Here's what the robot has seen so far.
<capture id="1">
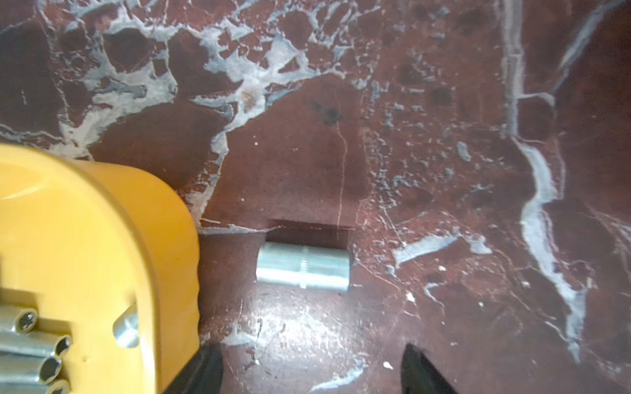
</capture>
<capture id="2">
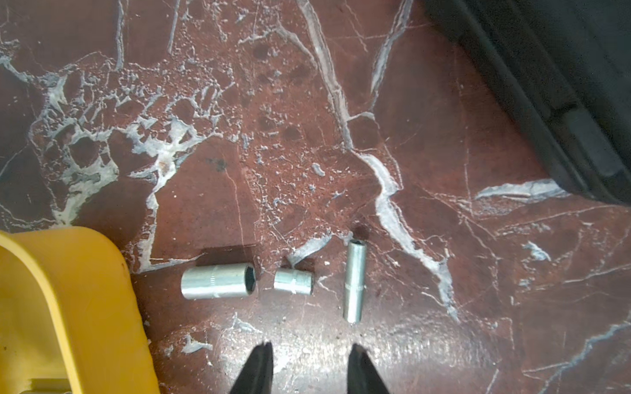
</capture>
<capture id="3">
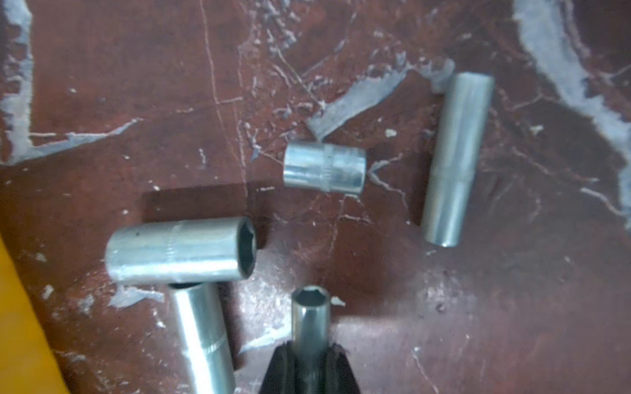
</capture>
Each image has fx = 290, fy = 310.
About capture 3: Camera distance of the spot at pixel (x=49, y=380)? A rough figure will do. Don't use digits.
one hundred twenty-three millimetres
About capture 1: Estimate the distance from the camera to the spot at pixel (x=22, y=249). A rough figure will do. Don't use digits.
one hundred sixty-five millimetres
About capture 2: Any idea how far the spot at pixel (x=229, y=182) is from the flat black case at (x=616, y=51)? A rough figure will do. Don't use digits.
one hundred ninety-three millimetres
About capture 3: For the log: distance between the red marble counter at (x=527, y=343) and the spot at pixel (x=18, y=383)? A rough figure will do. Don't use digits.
one hundred ninety-three millimetres
